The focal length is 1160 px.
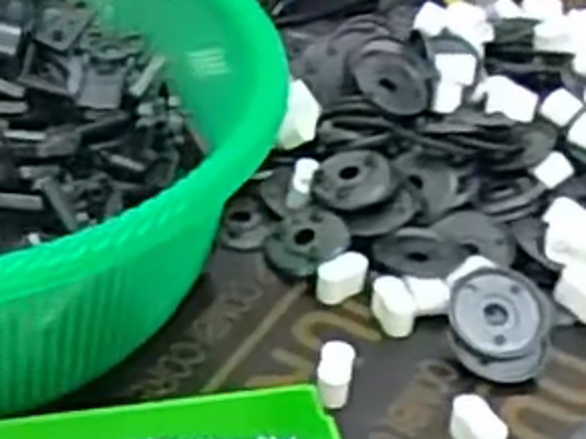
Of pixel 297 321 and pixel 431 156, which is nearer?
pixel 297 321

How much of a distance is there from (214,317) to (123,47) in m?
0.147

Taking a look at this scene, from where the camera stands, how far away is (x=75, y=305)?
0.410 metres

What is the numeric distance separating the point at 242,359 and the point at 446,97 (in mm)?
200

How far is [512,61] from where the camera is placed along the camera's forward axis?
2.235 ft

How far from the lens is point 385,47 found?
2.107 ft

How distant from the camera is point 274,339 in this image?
0.530m

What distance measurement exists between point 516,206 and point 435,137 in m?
0.054

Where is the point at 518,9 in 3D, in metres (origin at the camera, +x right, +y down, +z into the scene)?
(0.147, -0.139, 0.789)

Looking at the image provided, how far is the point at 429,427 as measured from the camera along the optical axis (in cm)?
49.4

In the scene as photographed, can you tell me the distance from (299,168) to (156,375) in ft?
0.507

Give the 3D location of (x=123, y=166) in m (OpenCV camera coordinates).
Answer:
(-0.083, -0.026, 0.563)

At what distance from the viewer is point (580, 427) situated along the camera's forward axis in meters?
0.494

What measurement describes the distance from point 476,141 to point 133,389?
0.233 m

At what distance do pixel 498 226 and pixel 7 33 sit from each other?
0.267 metres

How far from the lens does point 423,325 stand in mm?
546

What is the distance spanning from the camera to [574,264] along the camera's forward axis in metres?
0.571

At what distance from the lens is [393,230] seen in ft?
1.900

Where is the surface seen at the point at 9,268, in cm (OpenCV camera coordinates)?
(-9.2, 1.6, 36.9)
